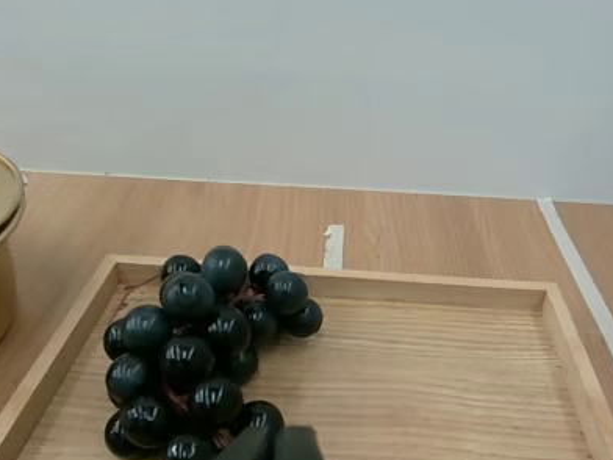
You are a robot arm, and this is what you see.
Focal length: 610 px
What's farther from the viewpoint: the point at x=30, y=207 or the point at x=99, y=351? Use a full sentence.
Of the point at x=30, y=207 and the point at x=99, y=351, the one farther from the camera is the point at x=30, y=207.

What's farther from the viewpoint: the point at x=524, y=335 or the point at x=243, y=94? Use a full sentence.
Of the point at x=524, y=335 and the point at x=243, y=94, the one farther from the camera is the point at x=243, y=94.

What's farther from the viewpoint: the point at x=224, y=388 or the point at x=548, y=406? Use a full sentence.
Of the point at x=224, y=388 and the point at x=548, y=406, the one farther from the camera is the point at x=548, y=406.

Roughly how far is the point at x=243, y=94 from the point at x=548, y=406 in the actual scene? Use a full sentence.
The real-world distance between the point at x=243, y=94 and the point at x=548, y=406 is approximately 304mm.

Estimate the distance from the camera to the point at x=240, y=395. Tell me briefly.
The point at x=240, y=395 appears at a camera distance of 237mm.

